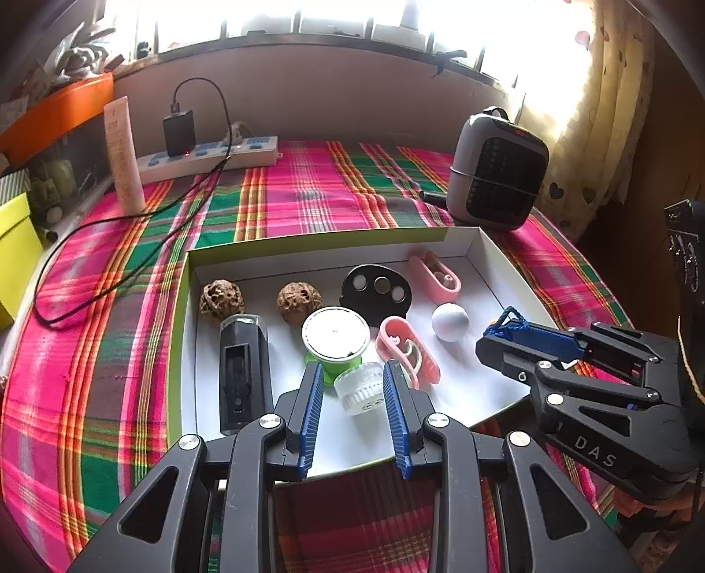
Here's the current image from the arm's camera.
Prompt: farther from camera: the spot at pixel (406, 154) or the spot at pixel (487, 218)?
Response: The more distant is the spot at pixel (406, 154).

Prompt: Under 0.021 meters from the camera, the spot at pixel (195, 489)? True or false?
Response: false

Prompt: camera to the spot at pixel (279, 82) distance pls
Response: Approximately 0.372 meters.

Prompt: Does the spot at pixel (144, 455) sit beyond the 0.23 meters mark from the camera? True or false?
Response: false

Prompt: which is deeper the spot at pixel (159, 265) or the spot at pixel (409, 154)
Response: My answer is the spot at pixel (409, 154).

